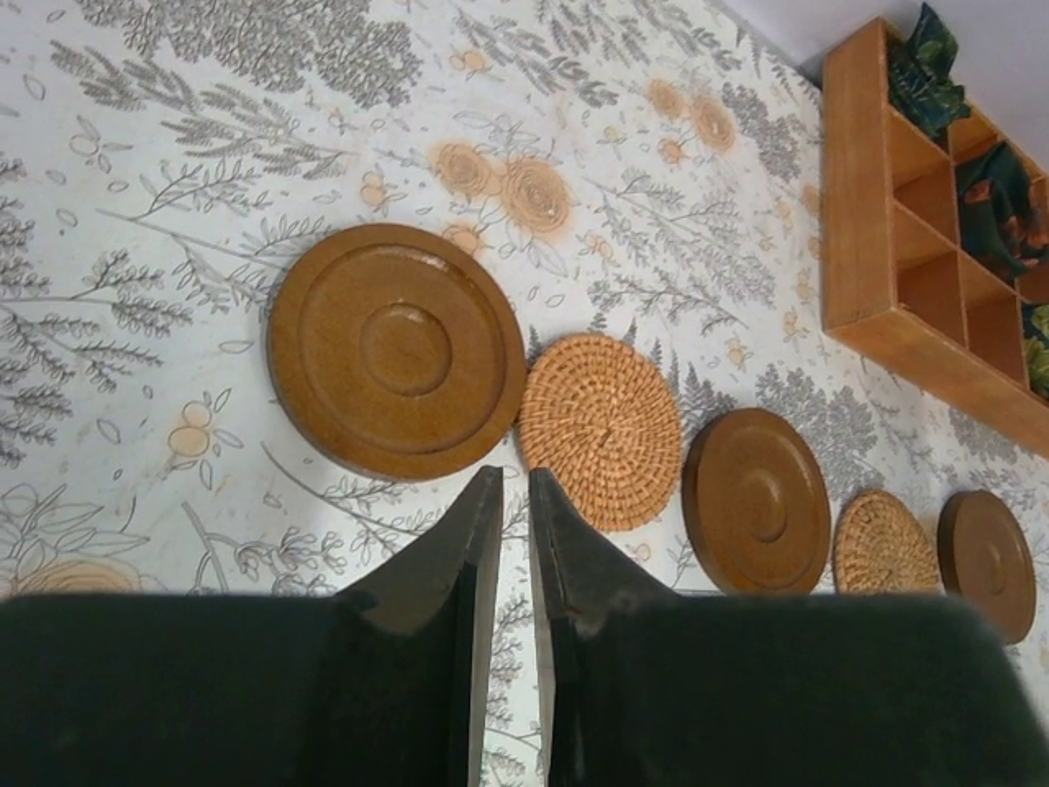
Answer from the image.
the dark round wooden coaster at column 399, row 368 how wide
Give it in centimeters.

10.7 centimeters

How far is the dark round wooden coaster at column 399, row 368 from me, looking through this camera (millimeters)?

262 millimeters

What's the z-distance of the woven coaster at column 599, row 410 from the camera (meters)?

0.311 meters

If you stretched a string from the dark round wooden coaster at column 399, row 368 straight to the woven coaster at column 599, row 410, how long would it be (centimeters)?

10.2 centimeters

